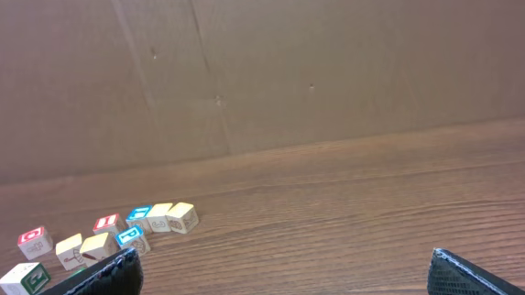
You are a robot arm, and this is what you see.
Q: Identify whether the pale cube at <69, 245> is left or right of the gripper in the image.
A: Confirmed: left.
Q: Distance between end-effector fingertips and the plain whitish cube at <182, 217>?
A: Around 35.1 centimetres to the plain whitish cube at <182, 217>.
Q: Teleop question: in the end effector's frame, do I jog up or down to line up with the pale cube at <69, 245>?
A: For pointing at the pale cube at <69, 245>, the required vertical shift in gripper coordinates is down.
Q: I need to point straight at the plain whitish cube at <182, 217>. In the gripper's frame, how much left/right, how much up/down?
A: Aligning the claw with the plain whitish cube at <182, 217> in the end effector's frame takes 14.2 centimetres left and 17.8 centimetres down.
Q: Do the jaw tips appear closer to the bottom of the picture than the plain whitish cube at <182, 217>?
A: Yes.
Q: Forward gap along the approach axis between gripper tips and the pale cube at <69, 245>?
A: Around 23.3 centimetres forward.
